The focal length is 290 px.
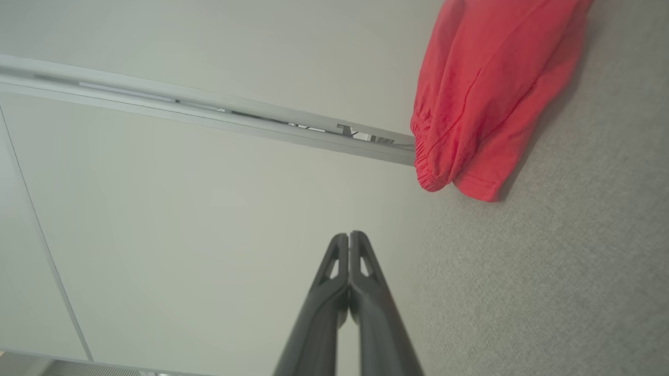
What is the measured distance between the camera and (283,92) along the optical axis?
2.085 ft

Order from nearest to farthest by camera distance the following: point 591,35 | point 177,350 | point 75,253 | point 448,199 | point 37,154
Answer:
point 591,35 → point 448,199 → point 37,154 → point 75,253 → point 177,350

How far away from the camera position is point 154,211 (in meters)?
0.741

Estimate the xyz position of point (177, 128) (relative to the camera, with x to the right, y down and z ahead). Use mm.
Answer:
(-350, -132, 660)

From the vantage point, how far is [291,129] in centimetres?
66.7

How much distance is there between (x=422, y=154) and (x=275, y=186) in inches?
19.89

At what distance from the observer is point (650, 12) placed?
0.136 m

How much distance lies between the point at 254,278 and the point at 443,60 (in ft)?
2.527

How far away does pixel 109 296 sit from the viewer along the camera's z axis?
0.838m

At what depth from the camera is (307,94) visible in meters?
0.636

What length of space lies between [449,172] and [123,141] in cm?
72.1

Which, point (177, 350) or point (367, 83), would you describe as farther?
point (177, 350)

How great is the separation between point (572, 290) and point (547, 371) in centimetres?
5.0

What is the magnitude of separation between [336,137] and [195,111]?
0.313 meters

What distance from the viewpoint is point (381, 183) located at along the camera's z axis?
27.91 inches

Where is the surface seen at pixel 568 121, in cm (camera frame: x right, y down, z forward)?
(14.7, -4.2, 17.4)

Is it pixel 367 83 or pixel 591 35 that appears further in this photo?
pixel 367 83

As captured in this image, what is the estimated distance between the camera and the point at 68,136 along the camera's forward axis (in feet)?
2.131

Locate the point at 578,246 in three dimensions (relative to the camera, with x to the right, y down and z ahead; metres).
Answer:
(0.135, 0.032, 0.147)

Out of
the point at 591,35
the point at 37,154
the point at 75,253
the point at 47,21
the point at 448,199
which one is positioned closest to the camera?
the point at 591,35

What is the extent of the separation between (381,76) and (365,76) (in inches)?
1.40

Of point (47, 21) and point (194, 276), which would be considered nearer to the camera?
point (47, 21)

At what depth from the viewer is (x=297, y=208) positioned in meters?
0.738
